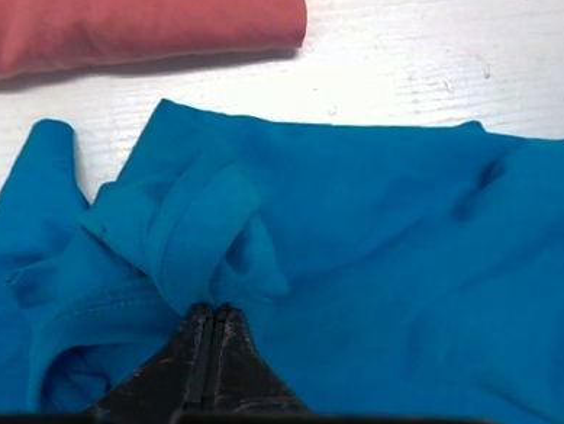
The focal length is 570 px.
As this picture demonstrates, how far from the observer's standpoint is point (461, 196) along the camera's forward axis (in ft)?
0.780

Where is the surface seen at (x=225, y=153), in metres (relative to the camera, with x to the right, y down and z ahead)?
(-0.022, -0.022, 0.216)

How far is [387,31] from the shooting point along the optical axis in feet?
0.829

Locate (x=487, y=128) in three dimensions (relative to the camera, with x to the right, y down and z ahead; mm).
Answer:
(88, -35, 254)

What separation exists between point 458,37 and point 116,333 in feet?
0.614

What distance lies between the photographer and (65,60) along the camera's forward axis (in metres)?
0.223

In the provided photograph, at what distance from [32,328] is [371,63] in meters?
0.181

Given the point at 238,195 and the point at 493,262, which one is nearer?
the point at 238,195

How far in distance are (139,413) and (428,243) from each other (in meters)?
0.172

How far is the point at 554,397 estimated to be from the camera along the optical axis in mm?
228

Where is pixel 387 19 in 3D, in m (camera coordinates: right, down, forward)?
(0.045, -0.081, 0.253)

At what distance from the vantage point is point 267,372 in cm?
9.7

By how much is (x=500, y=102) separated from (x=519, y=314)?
91 mm

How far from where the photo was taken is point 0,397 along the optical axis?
220 millimetres

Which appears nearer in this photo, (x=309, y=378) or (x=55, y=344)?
(x=55, y=344)

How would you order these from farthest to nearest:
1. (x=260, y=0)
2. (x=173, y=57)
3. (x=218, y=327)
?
(x=173, y=57) > (x=260, y=0) > (x=218, y=327)

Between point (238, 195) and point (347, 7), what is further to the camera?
point (347, 7)

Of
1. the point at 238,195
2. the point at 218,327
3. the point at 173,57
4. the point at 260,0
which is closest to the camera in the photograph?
the point at 218,327

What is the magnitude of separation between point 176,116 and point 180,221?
0.066 metres

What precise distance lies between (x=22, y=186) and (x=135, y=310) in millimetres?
80

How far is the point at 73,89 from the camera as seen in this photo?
241mm

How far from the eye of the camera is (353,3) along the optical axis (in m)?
0.252

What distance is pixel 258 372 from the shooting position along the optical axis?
0.096m
